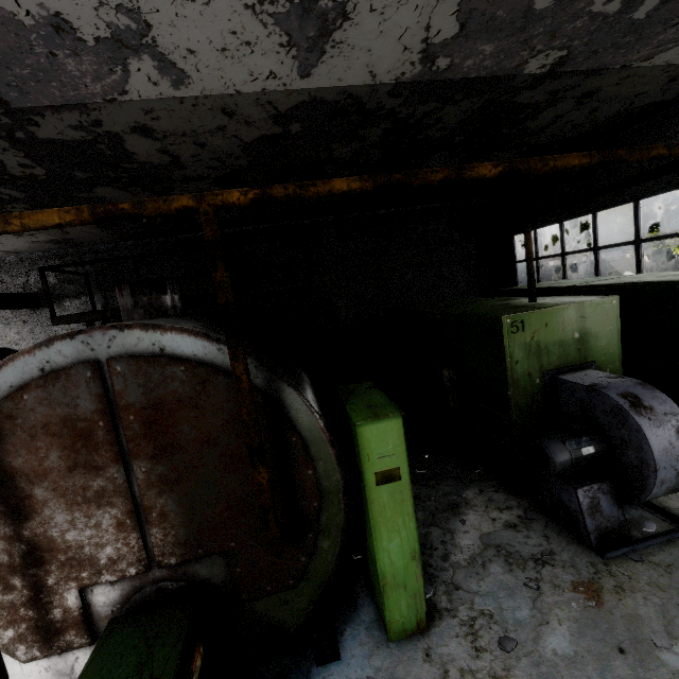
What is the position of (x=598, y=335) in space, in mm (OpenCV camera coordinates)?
(4098, -59, 5363)

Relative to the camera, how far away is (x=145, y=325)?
9.38 ft

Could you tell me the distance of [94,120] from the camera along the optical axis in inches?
208

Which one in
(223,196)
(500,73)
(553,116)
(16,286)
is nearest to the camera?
(223,196)

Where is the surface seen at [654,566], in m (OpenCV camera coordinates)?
(3.70, 2.66, 3.99)

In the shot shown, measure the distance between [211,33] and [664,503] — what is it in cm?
866

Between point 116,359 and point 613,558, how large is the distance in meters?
5.95

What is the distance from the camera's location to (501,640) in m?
3.43

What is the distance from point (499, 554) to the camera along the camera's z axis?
14.7 ft

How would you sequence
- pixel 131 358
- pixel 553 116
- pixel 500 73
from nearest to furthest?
pixel 131 358 → pixel 500 73 → pixel 553 116

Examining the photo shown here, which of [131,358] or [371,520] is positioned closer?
[131,358]

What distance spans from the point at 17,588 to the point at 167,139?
6626 millimetres

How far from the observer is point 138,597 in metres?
3.06

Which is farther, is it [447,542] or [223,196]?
[447,542]

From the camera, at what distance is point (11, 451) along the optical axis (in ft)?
9.02

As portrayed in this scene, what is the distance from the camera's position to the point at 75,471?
2846 millimetres

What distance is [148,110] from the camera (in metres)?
5.25

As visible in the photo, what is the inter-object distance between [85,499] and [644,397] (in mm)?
6205

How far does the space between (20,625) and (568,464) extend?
19.5 ft

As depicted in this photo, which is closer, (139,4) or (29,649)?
(29,649)

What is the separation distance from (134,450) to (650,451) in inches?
216

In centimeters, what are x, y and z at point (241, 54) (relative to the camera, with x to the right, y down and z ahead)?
(-127, -367, 438)

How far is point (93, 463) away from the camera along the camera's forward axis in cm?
286
